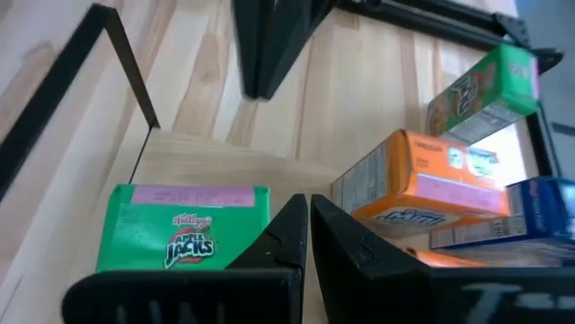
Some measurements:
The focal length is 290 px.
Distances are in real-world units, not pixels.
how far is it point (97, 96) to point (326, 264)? About 33 cm apart.
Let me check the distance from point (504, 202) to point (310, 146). ~21 cm
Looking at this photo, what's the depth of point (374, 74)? Depth: 41 cm.
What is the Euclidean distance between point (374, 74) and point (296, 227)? It comes to 38 cm.
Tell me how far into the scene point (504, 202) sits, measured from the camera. 17 cm from the camera.
